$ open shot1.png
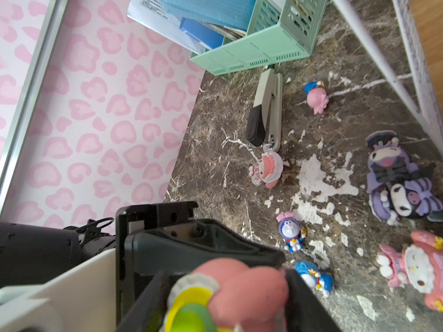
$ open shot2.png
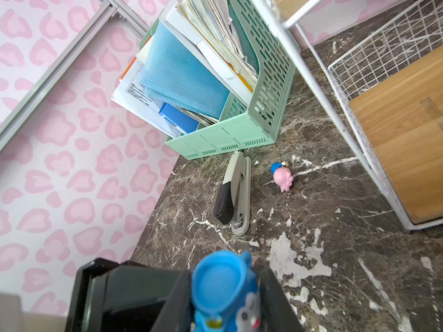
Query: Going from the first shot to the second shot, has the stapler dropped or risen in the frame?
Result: dropped
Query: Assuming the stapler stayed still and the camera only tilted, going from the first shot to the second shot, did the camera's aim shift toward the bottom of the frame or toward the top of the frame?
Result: toward the top of the frame
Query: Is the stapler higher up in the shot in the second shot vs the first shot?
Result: no
